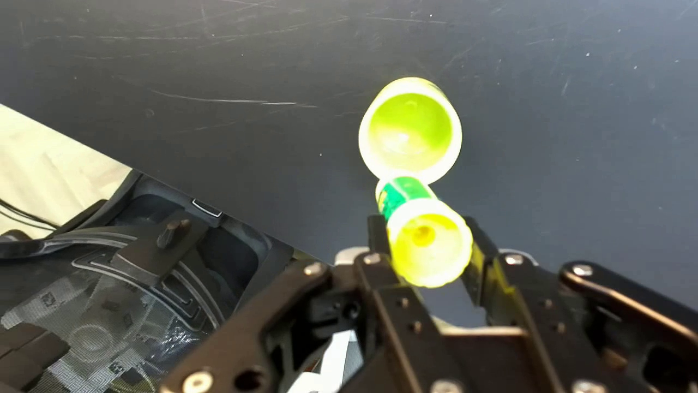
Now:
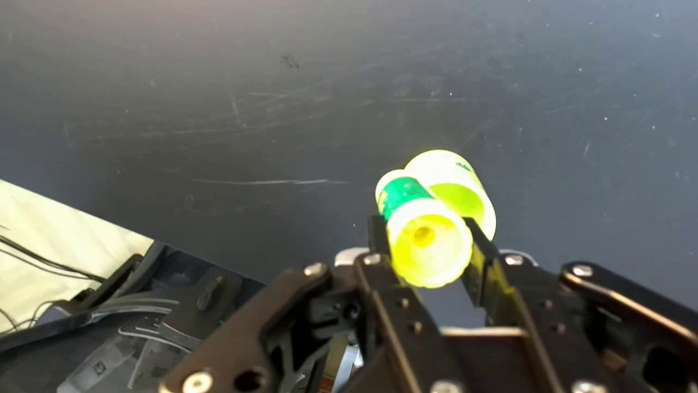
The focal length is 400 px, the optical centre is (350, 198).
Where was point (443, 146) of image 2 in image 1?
[419, 73]
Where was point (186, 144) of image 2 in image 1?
[149, 51]
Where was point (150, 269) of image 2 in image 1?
[115, 207]
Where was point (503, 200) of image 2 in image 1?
[477, 136]
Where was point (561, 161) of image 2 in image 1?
[539, 99]
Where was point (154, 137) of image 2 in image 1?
[115, 41]
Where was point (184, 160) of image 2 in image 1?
[146, 69]
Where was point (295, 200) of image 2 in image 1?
[261, 123]
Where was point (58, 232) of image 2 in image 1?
[28, 178]
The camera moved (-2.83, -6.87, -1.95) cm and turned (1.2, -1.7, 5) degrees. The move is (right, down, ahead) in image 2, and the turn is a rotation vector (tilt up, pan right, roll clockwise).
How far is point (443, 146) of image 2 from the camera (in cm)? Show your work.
Same point in image 1: (419, 73)
Lens distortion: small
Without the rotation = (419, 73) rotated by (-1.2, 1.7, -5) degrees = (420, 75)
Disparity in y = 75 - 146 = -71 px
Pixels from centre = 75 - 198 = -123 px
Depth = (focal length * move down - pixels from centre * move ahead) / disparity = (400 * (-6.87) - (-123) * (-1.95)) / (-71) = (-2748 - 239.85) / (-71) = -2987.85 / (-71) = 42.1 cm
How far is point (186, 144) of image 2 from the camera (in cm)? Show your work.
Same point in image 1: (149, 51)
Lens distortion: small
Without the rotation = (149, 51) rotated by (-1.2, 1.7, -5) degrees = (154, 80)
Disparity in y = 80 - 144 = -64 px
Pixels from centre = 80 - 198 = -118 px
Depth = (focal length * move down - pixels from centre * move ahead) / disparity = (400 * (-6.87) - (-118) * (-1.95)) / (-64) = (-2748 - 230.1) / (-64) = -2978.1 / (-64) = 46.5 cm
